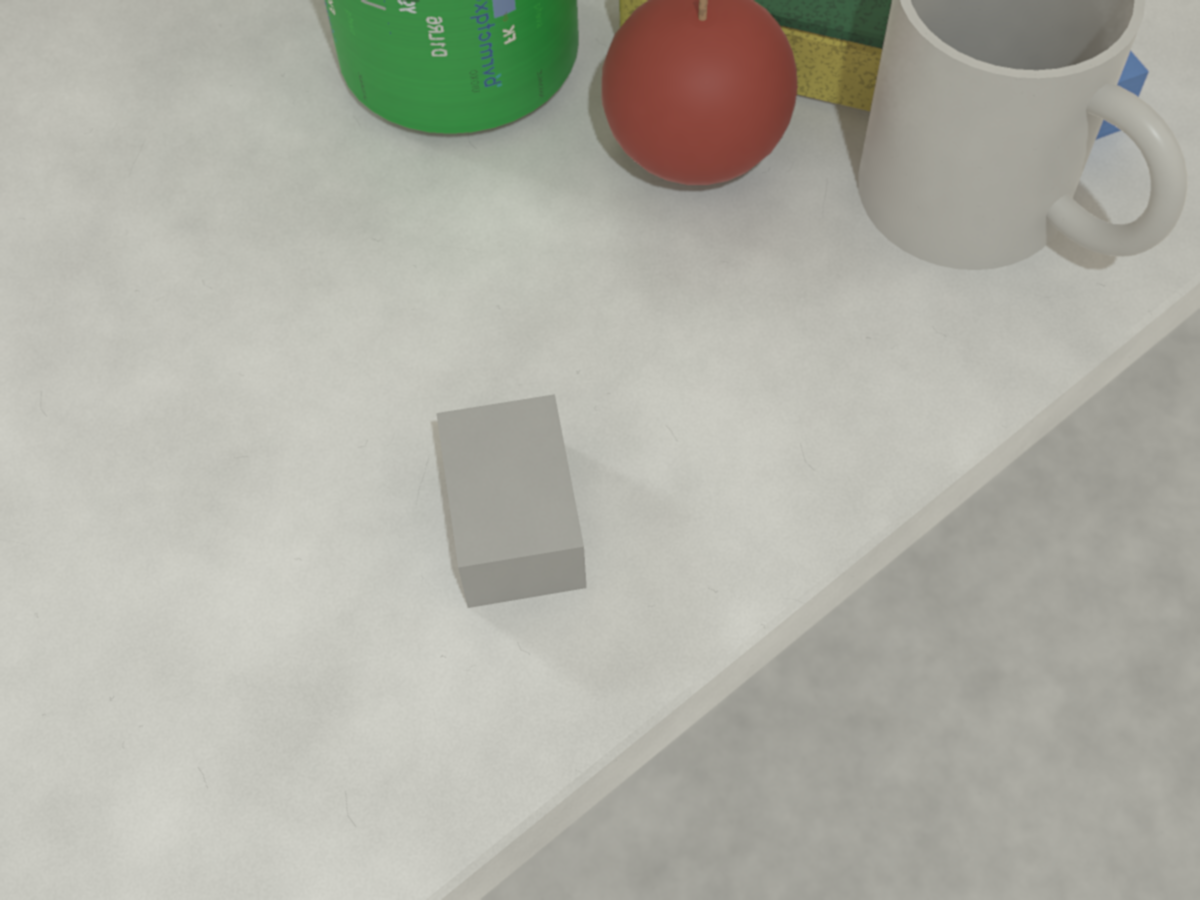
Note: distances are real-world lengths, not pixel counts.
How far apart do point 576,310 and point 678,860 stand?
0.807m

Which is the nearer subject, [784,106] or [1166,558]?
[784,106]

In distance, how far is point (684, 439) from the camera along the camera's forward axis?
1.485 feet

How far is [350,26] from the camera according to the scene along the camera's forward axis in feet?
1.588

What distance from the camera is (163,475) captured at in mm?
450

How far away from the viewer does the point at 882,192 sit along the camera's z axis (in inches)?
18.85

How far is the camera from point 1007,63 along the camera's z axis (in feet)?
1.614

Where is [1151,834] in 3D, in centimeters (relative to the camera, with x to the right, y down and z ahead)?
(44.6, 31.1, 119.2)

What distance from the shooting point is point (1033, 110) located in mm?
420

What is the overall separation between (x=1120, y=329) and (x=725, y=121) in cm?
14.2

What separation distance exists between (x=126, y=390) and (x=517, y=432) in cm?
13.3

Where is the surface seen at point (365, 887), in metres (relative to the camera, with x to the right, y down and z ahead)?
(-0.061, 0.114, 0.385)

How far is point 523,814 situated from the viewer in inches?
15.53

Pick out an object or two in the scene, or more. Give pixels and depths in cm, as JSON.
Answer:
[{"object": "mug", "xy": [1007, 132], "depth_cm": 42.8}]

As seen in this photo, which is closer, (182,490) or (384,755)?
(384,755)

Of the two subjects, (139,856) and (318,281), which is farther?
(318,281)

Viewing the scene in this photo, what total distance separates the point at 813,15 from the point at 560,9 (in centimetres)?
8.5

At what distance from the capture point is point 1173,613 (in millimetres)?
1290
